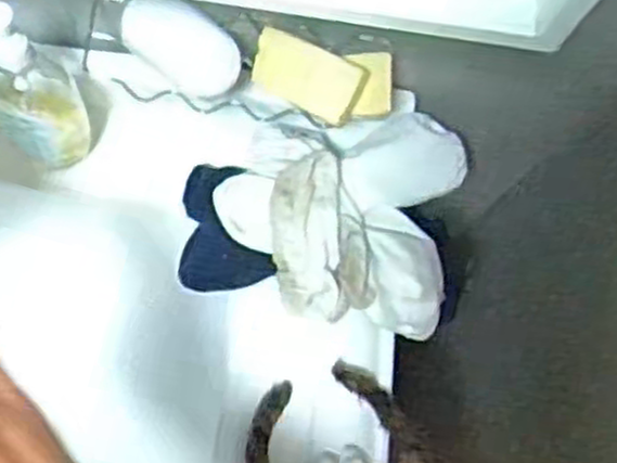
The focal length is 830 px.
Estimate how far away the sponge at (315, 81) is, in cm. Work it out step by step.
Opposite edges: (257, 45), (358, 93)
Real size: about 8.9 cm
Size in the image = sqrt((358 - 257)^2 + (93 - 45)^2) = 112 px
Distance = focal length * real size / size in the image = 830 * 8.9 / 112 = 66.0 cm
